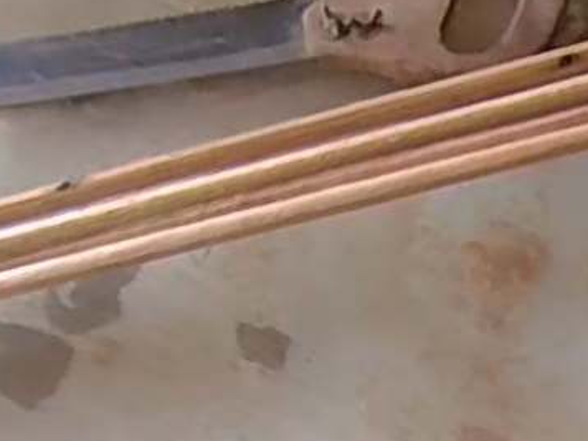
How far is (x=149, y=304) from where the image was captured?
587mm

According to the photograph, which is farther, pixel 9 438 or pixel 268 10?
pixel 268 10

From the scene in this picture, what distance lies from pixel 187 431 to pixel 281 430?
50mm

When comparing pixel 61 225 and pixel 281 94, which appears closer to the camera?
pixel 61 225

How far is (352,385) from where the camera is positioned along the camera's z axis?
1.843ft

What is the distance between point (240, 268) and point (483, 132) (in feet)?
0.521

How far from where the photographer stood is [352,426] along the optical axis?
1.818ft

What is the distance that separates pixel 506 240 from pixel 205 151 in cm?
17.5

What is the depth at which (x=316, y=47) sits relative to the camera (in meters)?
0.601

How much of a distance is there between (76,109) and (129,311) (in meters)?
0.130

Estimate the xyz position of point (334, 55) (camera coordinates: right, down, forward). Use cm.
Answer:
(2.3, -9.4, 59.7)

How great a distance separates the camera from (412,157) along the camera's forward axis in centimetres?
53.0

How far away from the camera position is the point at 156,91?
627 millimetres

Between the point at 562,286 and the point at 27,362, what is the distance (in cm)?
29.9

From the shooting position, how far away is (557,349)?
1.844ft

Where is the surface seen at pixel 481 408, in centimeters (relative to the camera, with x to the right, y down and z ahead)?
(10.1, 10.2, 55.2)

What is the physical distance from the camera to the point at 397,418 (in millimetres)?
553

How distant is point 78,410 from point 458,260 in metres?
0.225

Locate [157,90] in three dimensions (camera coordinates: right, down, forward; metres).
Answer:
(-0.081, -0.078, 0.627)

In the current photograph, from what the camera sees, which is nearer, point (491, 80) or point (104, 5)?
point (491, 80)

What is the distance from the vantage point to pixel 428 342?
56.5 centimetres
